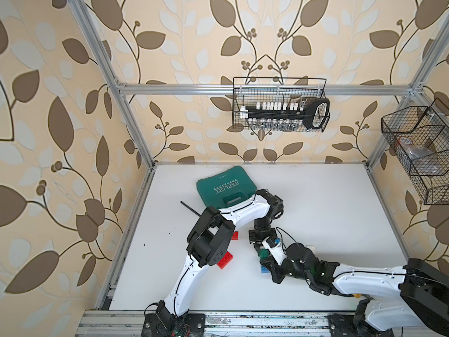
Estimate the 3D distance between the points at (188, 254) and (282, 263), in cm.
30.5
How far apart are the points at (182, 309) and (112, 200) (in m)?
0.556
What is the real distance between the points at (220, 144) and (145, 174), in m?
0.450
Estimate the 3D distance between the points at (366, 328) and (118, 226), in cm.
97.8
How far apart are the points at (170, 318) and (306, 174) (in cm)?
86.5
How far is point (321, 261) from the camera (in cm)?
68.3
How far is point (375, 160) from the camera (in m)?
1.213
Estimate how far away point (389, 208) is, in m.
1.109
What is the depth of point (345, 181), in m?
1.160
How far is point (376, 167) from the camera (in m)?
1.234
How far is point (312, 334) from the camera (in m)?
0.744
